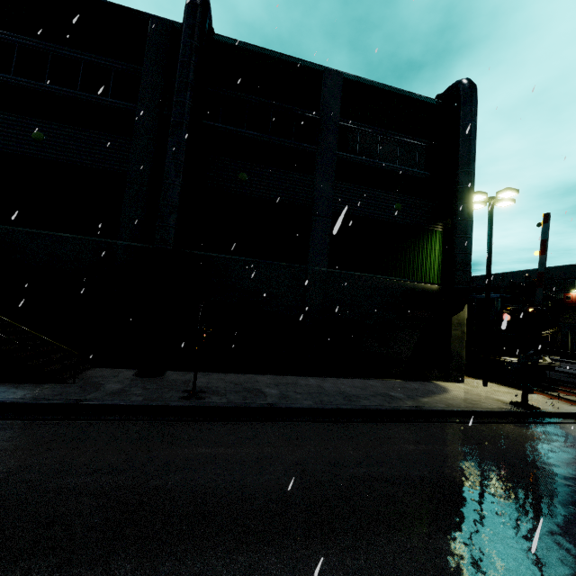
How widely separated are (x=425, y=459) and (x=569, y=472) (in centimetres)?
335

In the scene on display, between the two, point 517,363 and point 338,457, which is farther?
point 517,363

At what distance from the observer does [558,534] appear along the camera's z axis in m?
4.49

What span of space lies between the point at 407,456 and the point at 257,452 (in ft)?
11.3

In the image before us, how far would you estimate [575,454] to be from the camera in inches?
304

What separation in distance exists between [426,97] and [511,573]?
18.7 metres

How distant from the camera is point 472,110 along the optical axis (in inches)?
571

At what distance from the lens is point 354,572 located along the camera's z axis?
3.47 m

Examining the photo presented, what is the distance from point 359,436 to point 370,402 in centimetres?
246

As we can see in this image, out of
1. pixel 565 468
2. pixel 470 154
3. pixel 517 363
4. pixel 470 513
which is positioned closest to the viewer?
pixel 470 513

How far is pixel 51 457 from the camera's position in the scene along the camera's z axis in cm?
528

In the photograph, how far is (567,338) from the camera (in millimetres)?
39469

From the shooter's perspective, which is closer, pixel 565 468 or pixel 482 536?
pixel 482 536

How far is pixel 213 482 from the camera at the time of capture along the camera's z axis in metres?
4.98

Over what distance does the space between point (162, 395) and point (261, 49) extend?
50.5ft

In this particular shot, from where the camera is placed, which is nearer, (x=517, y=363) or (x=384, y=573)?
(x=384, y=573)

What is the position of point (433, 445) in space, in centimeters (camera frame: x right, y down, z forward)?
(375, 405, 743)

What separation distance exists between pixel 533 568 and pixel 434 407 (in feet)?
20.9

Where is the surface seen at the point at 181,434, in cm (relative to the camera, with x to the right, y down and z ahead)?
(-248, 341, 671)

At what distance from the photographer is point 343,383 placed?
12219 millimetres

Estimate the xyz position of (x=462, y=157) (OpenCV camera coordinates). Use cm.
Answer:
(871, -651, 1441)

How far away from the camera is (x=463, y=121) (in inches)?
573

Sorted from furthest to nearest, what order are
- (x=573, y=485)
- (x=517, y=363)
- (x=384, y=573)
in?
(x=517, y=363) > (x=573, y=485) > (x=384, y=573)
